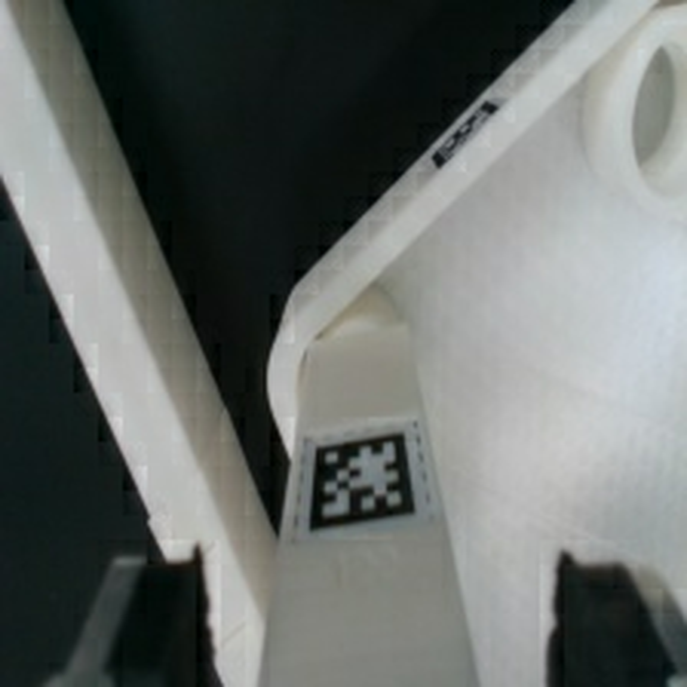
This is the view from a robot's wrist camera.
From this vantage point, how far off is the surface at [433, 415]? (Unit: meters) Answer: approximately 0.183 meters
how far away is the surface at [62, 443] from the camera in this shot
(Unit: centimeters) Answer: approximately 19.3 centimeters
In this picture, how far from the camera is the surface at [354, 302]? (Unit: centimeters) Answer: approximately 15.9 centimeters
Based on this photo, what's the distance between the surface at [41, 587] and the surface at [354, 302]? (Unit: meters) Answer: approximately 0.155 meters
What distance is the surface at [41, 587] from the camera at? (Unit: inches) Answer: approximately 8.1 inches
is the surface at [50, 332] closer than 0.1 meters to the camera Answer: no
